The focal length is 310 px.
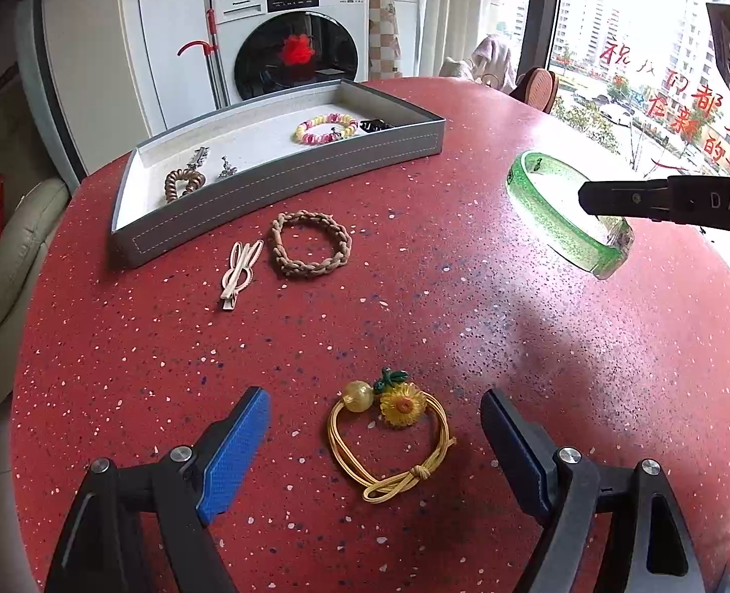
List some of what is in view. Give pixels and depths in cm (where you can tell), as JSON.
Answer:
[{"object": "brown spiral tie", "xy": [184, 184]}, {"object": "grey tray", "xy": [290, 184], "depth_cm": 21.5}, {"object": "braided beige hair tie", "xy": [340, 244]}, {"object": "yellow elastic hair tie", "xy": [396, 406]}, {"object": "red speckled table", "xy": [472, 325], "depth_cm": 15.3}, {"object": "pink-and-yellow bead bracelet", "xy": [320, 131]}]

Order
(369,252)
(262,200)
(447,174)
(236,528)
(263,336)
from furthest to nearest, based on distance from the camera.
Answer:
(447,174) > (262,200) > (369,252) > (263,336) > (236,528)

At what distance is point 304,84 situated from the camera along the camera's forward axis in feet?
3.318

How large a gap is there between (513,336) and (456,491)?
0.273 feet

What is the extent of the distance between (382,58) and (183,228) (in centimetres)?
135.0

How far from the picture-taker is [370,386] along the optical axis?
0.129 metres

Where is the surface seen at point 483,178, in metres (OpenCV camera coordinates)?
(0.102, -0.104, 0.244)

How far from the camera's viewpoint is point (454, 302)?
0.163 m

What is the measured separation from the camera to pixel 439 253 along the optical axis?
0.186 meters

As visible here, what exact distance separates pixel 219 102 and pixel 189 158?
2.445ft

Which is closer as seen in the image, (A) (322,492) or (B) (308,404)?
(A) (322,492)

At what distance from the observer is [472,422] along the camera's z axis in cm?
12.3

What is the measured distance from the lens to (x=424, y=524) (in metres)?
0.097

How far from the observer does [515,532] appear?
9.0cm

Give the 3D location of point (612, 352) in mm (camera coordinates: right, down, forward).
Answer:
(146, 32, 139)

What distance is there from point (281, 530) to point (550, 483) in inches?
3.93

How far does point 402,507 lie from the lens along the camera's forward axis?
0.334ft

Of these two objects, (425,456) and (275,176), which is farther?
(275,176)
